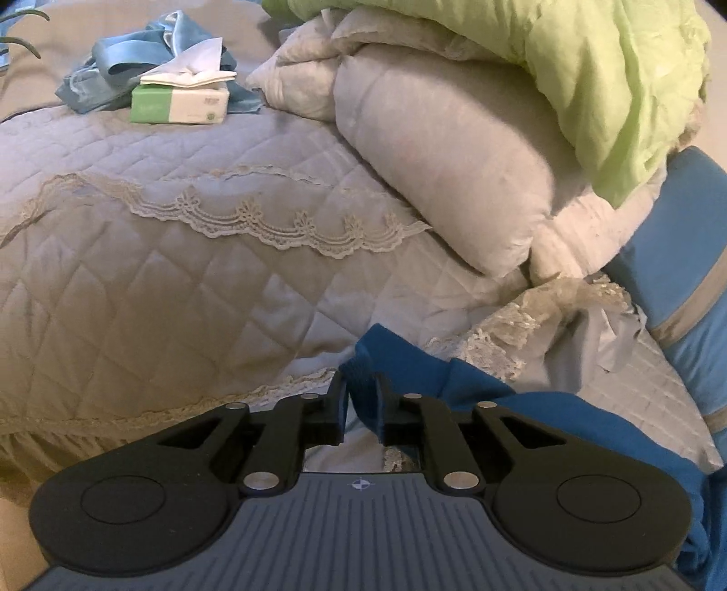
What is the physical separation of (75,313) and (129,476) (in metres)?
0.195

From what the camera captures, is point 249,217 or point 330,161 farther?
point 330,161

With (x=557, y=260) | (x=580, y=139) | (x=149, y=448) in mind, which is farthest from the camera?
(x=557, y=260)

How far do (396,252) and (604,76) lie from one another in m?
0.245

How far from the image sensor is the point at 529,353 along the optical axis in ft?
0.826

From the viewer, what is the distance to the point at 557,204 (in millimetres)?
253

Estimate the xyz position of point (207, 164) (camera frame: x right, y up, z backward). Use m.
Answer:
(-0.137, 0.124, -0.263)

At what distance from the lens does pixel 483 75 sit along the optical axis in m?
0.241

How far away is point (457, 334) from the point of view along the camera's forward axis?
289 millimetres

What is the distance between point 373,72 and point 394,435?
14.93 inches

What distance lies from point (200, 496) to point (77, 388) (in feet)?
0.735

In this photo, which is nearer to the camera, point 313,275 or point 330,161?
point 313,275

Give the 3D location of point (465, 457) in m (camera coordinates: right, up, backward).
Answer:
(0.023, -0.034, -0.066)

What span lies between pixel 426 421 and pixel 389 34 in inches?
14.69

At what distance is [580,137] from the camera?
190 millimetres

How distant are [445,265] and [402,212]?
0.237ft

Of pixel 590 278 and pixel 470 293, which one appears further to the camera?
pixel 590 278

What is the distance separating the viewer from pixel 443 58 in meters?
0.262

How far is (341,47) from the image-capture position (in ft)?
1.126

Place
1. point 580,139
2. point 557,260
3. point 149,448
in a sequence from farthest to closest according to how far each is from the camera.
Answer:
point 557,260 → point 580,139 → point 149,448

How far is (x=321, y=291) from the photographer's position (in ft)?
0.888

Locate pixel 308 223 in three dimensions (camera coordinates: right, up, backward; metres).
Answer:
(-0.044, 0.067, -0.279)

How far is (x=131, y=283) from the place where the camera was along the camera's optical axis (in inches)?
7.83
